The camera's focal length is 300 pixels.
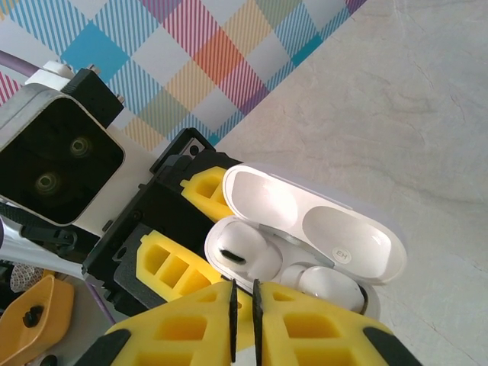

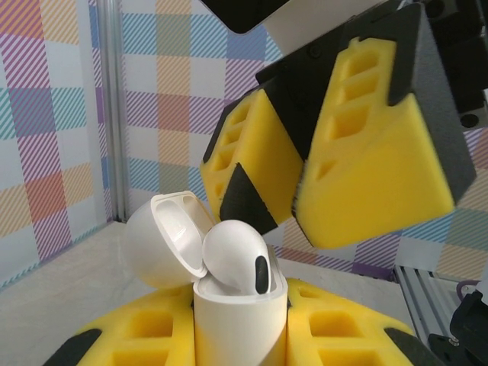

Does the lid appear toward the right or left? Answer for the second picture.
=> left
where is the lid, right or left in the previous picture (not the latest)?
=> right
